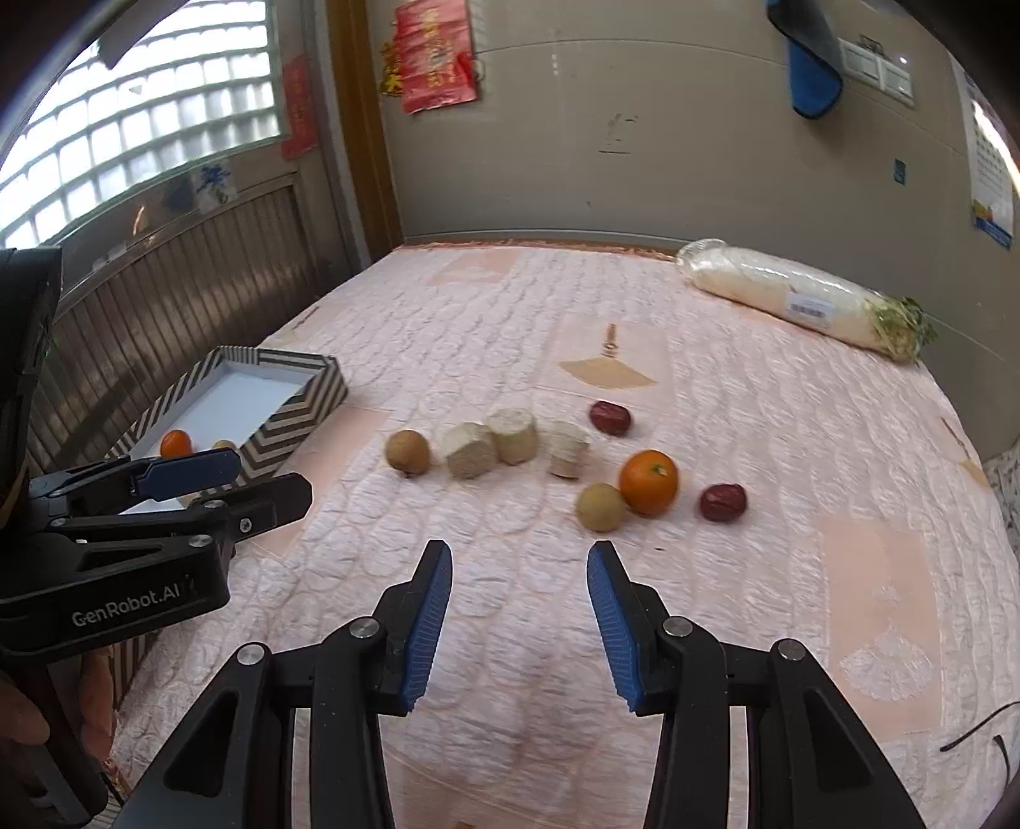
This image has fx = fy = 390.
Q: After a horizontal flip of the picture, which one should I tell a viewer is the rightmost, the tan fruit seen at [408, 456] or the brown fruit seen at [724, 502]?
[A] the tan fruit [B] the brown fruit
A: A
Q: From the camera's view, which way should the tan fruit seen at [408, 456] not be slid if it is meant to get closer to the brown fruit seen at [724, 502] sideways: right or left?
[A] right [B] left
A: B
